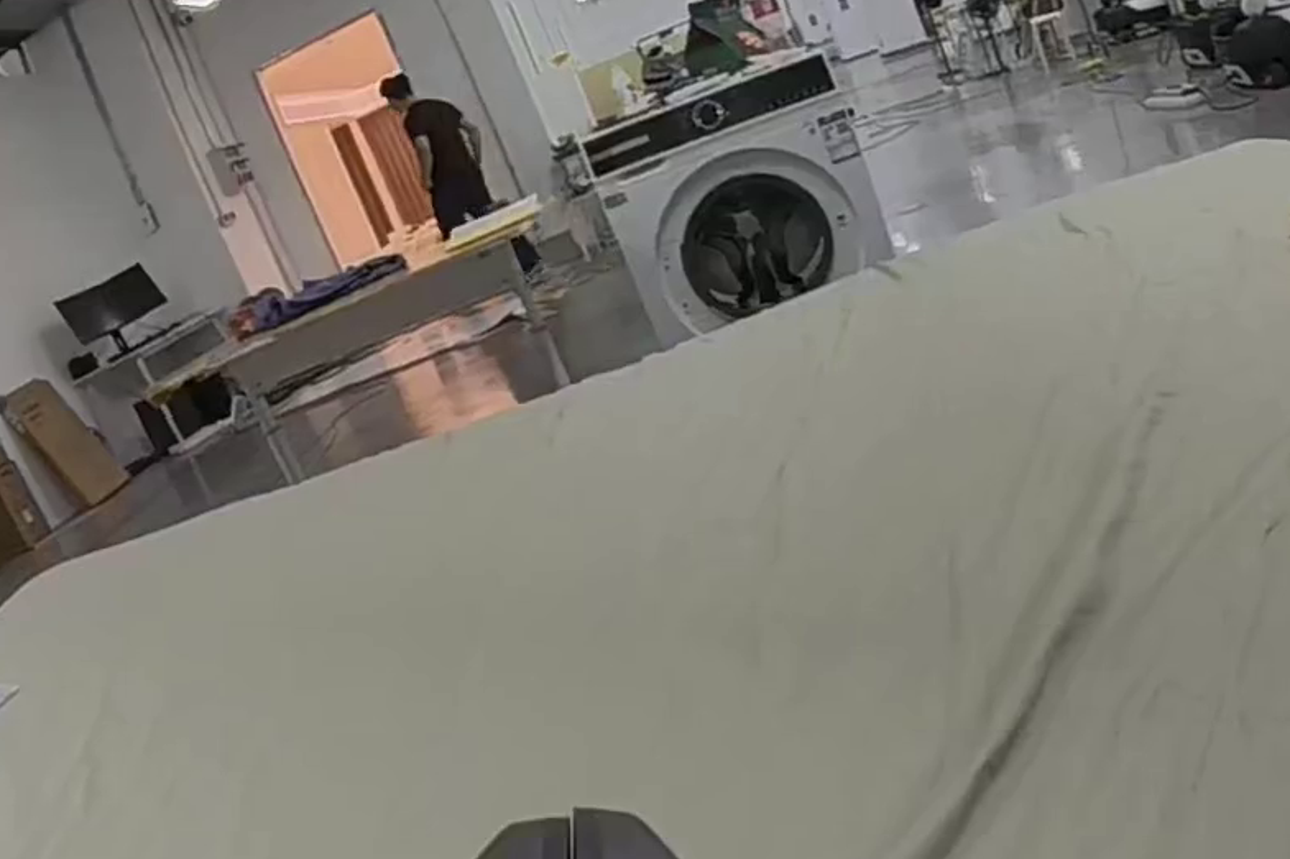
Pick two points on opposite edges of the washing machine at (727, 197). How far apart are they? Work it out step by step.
Actual size ≈ 59.8 cm
Edge pixels: (618, 243), (861, 142)
Size in pixels = √((861 − 618)² + (243 − 142)²) = 263 px
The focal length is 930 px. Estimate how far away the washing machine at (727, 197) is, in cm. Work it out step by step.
Distance from the camera = focal length × actual size / size in pixels = 930 × 59.8 / 263 = 211.5 cm
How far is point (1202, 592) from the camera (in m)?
0.386
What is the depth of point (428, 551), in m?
0.849
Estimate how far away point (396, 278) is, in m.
2.004
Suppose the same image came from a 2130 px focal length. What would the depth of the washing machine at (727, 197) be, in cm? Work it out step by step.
Distance from the camera = focal length × actual size / size in pixels = 2130 × 59.8 / 263 = 484.3 cm
